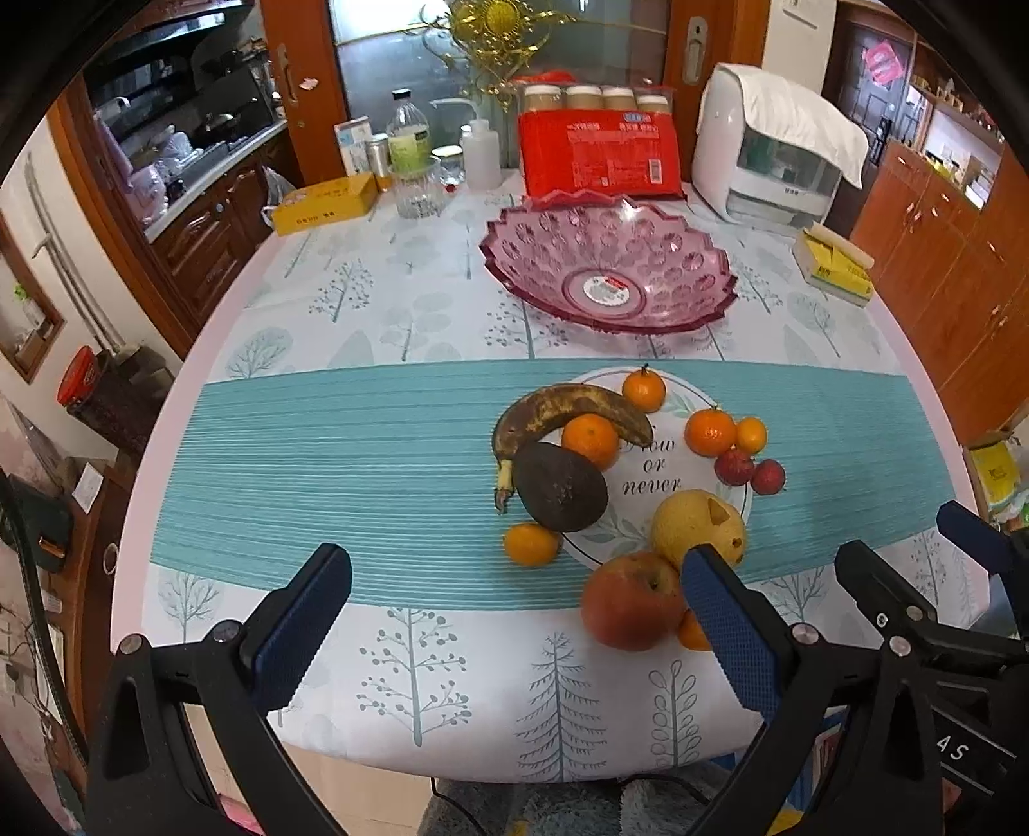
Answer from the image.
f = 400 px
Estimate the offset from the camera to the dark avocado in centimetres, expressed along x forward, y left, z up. [25.9, -3.4, -3.5]
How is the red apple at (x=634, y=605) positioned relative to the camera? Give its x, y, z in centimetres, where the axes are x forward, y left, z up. [21.6, -7.4, -10.3]
